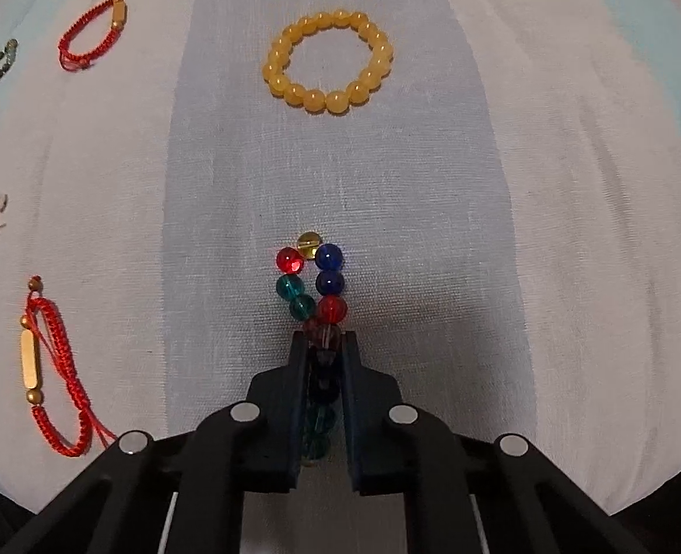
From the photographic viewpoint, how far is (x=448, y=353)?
113 mm

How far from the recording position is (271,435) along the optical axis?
0.070 meters

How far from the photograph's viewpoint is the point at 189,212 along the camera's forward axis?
12.3 centimetres

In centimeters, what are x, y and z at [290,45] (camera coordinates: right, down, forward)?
(-2.2, -10.2, 13.4)

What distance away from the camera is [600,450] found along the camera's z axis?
4.07 inches

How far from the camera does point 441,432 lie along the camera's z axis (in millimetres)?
68

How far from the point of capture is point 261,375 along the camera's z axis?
0.294ft

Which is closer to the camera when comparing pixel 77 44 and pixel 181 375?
pixel 181 375

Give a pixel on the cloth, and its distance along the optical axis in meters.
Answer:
[551,168], 0.123 meters

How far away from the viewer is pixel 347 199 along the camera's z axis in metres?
0.123

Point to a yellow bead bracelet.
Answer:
(328, 61)

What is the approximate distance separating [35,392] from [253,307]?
11.4 centimetres

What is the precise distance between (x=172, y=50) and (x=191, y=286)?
121 millimetres

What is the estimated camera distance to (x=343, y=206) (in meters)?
0.122

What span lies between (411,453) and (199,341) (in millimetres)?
81

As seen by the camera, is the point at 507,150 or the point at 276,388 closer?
the point at 276,388

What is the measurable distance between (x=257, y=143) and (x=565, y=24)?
0.619 ft

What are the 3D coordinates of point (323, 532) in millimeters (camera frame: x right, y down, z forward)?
(-5, 90, 103)

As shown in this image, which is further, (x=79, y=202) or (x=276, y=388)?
(x=79, y=202)

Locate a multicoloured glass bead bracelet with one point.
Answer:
(315, 279)
